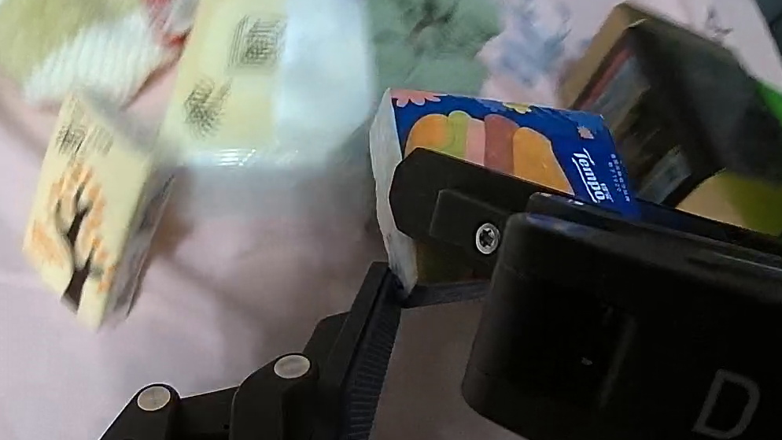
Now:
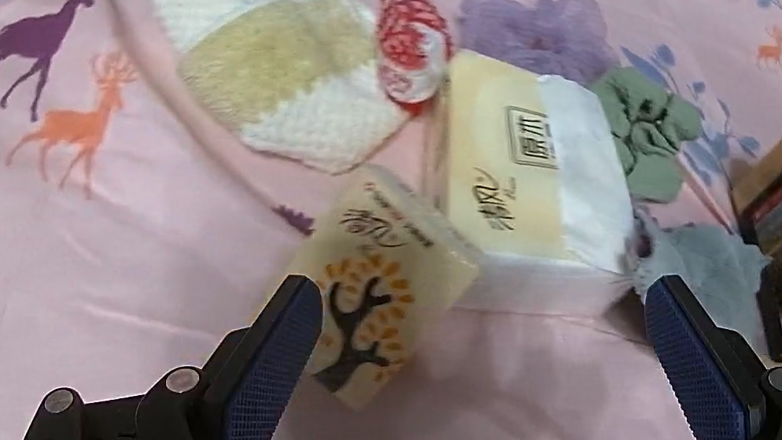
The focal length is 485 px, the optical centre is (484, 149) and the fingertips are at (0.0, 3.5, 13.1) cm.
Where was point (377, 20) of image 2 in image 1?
out of view
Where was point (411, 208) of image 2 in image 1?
[100, 116]
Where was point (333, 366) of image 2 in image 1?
[69, 287]
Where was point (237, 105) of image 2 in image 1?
[17, 67]
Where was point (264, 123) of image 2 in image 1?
[36, 77]
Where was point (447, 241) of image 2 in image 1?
[125, 140]
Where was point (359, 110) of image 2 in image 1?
[121, 49]
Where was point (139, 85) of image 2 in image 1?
out of view
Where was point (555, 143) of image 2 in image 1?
[286, 45]
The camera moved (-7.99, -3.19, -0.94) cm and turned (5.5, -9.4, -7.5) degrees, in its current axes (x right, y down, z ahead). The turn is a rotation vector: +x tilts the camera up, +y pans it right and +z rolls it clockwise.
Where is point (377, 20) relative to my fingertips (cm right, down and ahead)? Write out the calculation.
Same point in image 1: out of view, so can't triangulate
Estimated depth ~ 26.0 cm
Right of the camera ~ -6.0 cm
Down from the camera ~ -7.2 cm
From the fingertips = (right, down, depth) - fingertips = (-6.0, -7.2, 26.0) - (0.0, 3.5, 13.1) = (-6.0, -10.7, 12.9) cm
If I closed now, would that point be between the fingertips? no
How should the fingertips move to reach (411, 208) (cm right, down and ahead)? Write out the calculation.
Same point in image 1: (100, 116)
Lens distortion: too large to triangulate
Estimated depth ~ 15.1 cm
Right of the camera = (x - centre x) * depth / focal length = (411 - 484) * 15.1 / 485 = -2.3 cm
Down from the camera = (y - centre y) * depth / focal length = (208 - 149) * 15.1 / 485 = 1.8 cm
From the fingertips = (right, down, depth) - fingertips = (-2.3, 1.8, 15.1) - (0.0, 3.5, 13.1) = (-2.3, -1.7, 2.0) cm
If I closed now, would that point be between the fingertips? no
